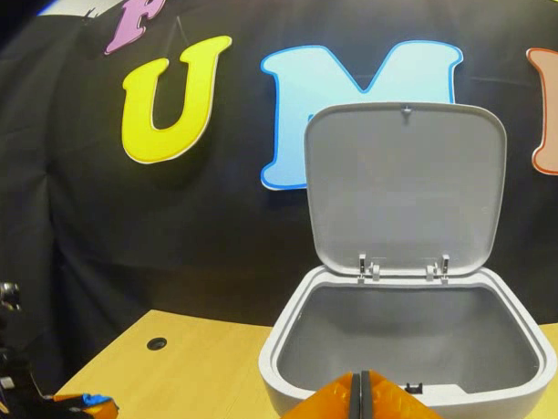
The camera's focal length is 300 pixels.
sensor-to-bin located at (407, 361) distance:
32.4 cm
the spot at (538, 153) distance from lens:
37.2 cm
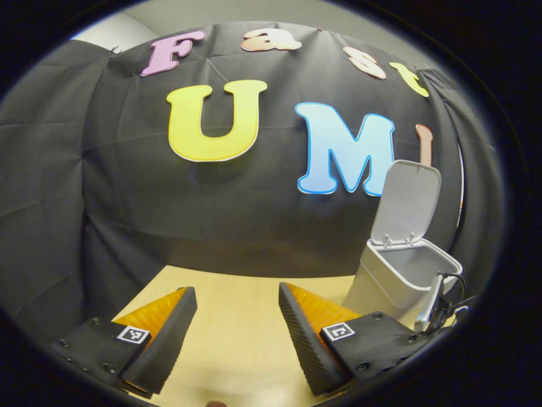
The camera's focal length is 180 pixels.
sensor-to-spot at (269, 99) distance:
50.7 cm
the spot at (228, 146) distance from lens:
50.9 cm
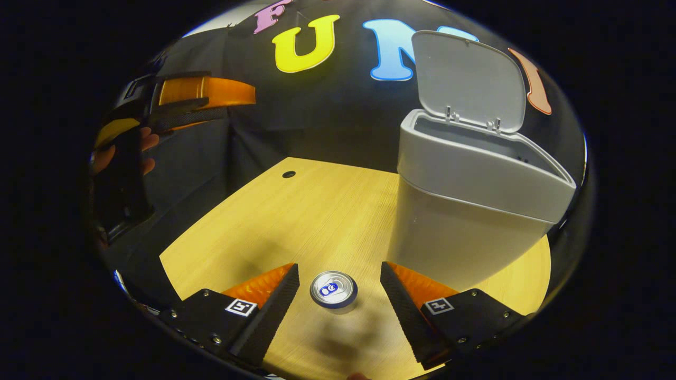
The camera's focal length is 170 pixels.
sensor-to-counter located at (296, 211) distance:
50.8 cm
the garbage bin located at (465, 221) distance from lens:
13.8 cm
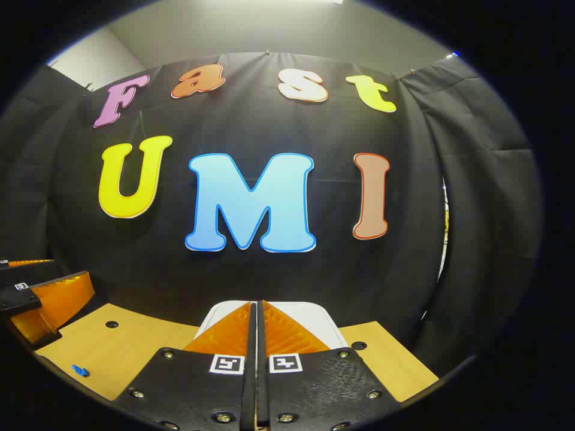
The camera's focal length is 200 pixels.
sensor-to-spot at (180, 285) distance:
51.0 cm
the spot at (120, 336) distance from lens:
34.9 cm
